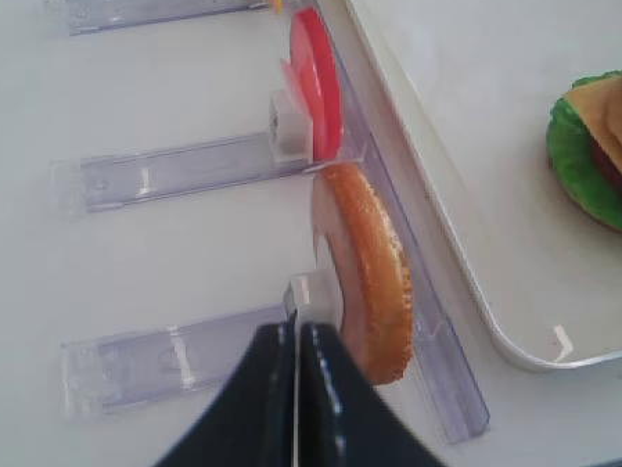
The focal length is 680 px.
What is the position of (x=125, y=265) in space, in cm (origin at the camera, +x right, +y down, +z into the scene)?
(-9.5, 1.6, 34.5)

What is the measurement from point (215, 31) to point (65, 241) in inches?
6.77

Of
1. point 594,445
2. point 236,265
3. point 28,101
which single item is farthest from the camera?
point 28,101

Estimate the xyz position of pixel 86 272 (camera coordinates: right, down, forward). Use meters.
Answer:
(-0.113, 0.019, 0.342)

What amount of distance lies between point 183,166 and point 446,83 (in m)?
0.164

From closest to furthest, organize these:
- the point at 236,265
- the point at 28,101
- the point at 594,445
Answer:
the point at 594,445, the point at 236,265, the point at 28,101

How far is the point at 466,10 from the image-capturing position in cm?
43.8

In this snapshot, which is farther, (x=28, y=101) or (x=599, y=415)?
(x=28, y=101)

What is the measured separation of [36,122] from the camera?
392 mm

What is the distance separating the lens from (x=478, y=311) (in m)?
0.325

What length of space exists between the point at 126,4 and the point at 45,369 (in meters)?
0.251

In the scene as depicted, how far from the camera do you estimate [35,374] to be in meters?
0.316

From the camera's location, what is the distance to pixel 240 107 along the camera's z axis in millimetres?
401

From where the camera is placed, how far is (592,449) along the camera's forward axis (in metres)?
0.298

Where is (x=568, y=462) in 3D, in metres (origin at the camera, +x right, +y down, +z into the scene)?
(0.107, 0.095, 0.295)

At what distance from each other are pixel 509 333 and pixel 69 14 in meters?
0.336

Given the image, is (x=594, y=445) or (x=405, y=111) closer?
(x=594, y=445)

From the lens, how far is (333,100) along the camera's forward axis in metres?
0.327

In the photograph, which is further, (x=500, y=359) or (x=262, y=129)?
(x=262, y=129)

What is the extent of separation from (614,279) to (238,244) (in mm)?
185

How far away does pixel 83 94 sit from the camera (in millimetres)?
403

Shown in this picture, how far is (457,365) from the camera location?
31.1 cm

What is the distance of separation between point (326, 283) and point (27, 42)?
0.281 metres
